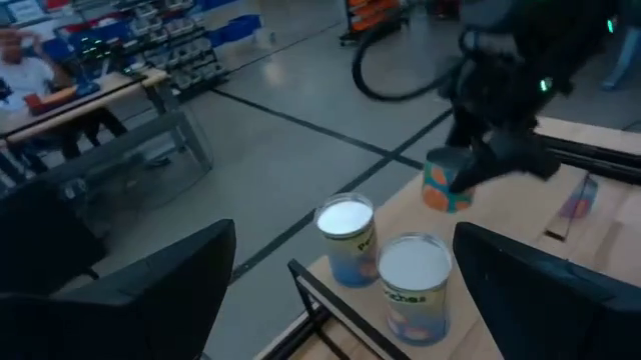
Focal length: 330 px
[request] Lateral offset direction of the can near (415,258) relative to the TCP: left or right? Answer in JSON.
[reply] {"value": "right"}
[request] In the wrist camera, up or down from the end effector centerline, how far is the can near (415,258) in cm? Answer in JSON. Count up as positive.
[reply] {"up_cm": -11.3}
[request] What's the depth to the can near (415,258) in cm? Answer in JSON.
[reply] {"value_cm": 30.1}
